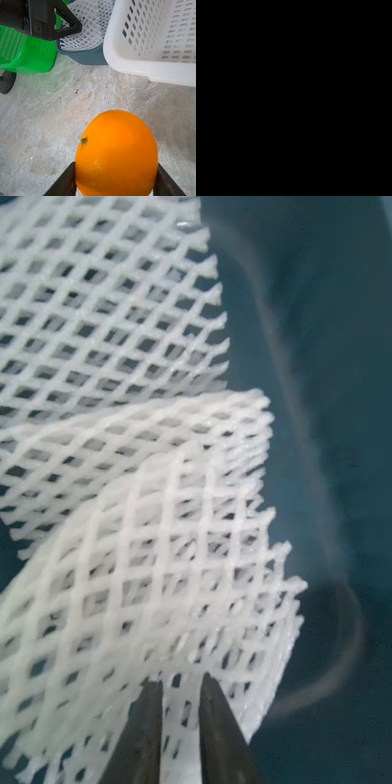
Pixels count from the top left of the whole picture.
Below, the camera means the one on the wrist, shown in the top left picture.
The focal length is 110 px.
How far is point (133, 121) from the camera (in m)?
0.083
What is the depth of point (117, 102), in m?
0.226
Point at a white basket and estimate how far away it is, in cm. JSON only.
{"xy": [181, 74], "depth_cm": 8.8}
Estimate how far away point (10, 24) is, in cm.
16.7
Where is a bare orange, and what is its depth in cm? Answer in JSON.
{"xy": [117, 144], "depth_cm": 7.3}
